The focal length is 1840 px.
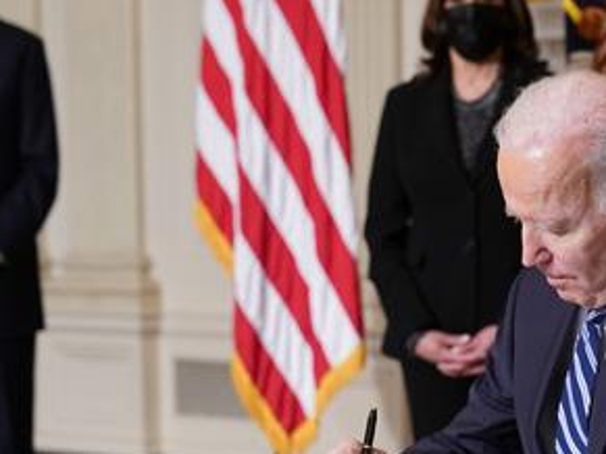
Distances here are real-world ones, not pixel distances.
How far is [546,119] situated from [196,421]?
5563 millimetres

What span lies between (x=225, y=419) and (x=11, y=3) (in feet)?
6.86

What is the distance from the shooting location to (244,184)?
522 centimetres

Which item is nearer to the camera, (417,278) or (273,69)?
(417,278)

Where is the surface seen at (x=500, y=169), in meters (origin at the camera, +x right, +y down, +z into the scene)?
(0.24, -0.07, 2.21)

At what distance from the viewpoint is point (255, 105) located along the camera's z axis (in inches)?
205

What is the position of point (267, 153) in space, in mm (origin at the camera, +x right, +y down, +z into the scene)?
(-100, -209, 5210)

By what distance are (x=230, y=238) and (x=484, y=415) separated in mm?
2827

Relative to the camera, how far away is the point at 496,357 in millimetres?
2576

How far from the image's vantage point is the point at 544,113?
7.15 ft

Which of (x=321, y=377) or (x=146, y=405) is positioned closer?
(x=321, y=377)

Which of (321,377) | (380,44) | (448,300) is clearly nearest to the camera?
(448,300)

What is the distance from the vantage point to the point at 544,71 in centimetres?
436

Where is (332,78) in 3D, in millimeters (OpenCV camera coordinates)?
(82, -415, 5140)

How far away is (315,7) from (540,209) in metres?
3.01

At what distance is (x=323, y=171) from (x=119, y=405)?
291cm

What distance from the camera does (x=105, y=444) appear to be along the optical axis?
7.78 m

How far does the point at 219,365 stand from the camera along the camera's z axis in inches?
297

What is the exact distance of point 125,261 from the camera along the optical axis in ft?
25.4

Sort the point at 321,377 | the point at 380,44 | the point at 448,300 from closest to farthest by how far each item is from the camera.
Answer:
the point at 448,300 < the point at 321,377 < the point at 380,44

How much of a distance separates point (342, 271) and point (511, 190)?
9.62ft

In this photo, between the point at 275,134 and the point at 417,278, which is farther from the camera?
the point at 275,134

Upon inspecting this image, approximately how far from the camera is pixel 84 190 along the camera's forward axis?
7.91m
